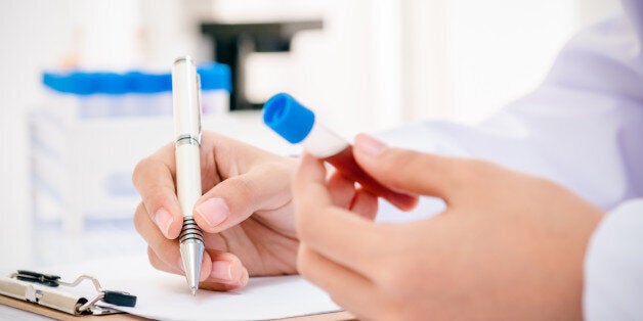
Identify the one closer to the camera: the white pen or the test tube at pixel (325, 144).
The test tube.
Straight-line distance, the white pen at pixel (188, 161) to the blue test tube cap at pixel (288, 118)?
181 mm.
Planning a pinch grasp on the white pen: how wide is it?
13 mm.
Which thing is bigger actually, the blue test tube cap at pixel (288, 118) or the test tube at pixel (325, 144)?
The test tube.
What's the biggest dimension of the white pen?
138 mm.
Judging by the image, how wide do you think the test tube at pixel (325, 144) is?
13 mm.
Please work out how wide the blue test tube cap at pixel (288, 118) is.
16 mm.
